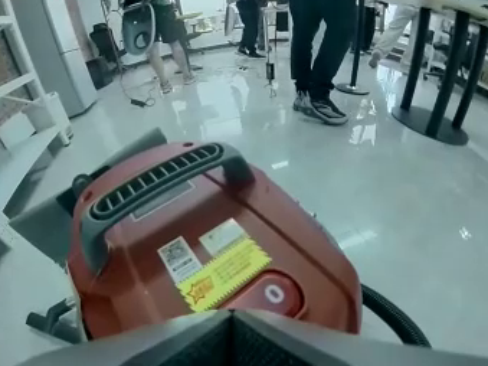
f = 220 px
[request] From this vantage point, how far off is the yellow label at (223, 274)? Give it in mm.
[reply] The yellow label at (223, 274) is at a depth of 136 millimeters.
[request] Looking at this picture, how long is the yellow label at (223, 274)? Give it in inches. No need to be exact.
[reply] The estimated length of the yellow label at (223, 274) is 2 inches.
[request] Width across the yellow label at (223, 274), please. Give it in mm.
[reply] The real width of the yellow label at (223, 274) is roughly 26 millimeters.
